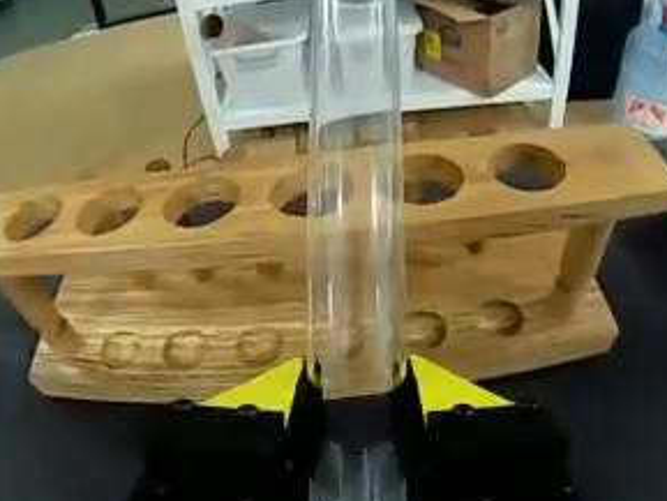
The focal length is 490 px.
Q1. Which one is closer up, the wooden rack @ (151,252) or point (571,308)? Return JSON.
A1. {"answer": "wooden rack @ (151,252)"}

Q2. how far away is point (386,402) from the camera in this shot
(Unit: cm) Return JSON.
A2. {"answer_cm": 9.3}

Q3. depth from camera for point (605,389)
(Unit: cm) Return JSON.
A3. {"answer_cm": 16.0}

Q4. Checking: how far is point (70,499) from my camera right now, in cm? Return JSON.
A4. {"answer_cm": 15.2}

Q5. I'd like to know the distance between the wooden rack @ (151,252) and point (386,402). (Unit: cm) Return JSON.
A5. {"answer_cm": 7.1}

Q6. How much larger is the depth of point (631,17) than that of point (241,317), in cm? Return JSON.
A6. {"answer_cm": 115.0}

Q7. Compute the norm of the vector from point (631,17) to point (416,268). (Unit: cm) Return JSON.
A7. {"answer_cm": 172.8}

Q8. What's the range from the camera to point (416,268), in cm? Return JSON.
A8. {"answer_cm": 19.5}

